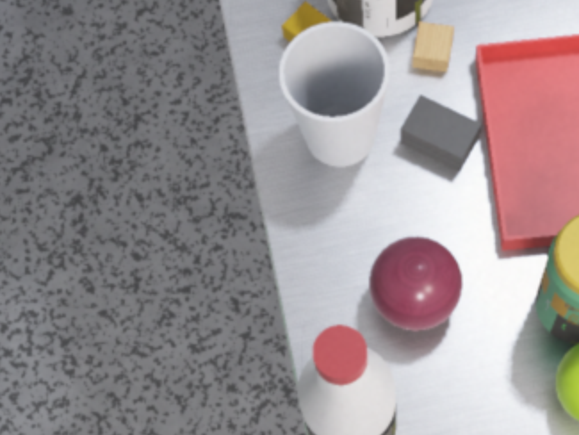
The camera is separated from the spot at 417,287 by 90.4 cm.
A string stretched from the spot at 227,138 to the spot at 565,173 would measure 111.9 cm.
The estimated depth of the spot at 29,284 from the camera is 200.4 cm.
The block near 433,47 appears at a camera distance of 101.8 cm.
